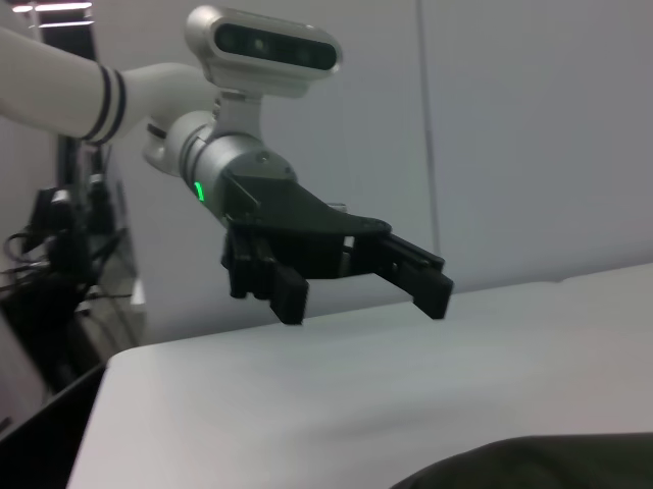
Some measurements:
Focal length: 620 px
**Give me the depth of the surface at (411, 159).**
32.6 in

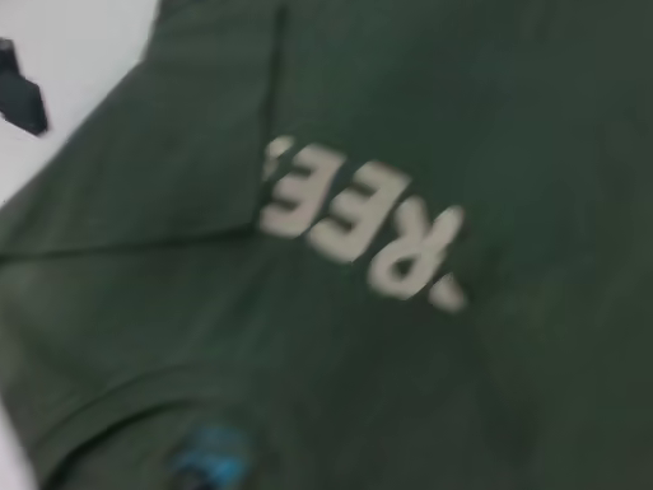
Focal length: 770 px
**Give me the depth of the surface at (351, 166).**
16.7 in

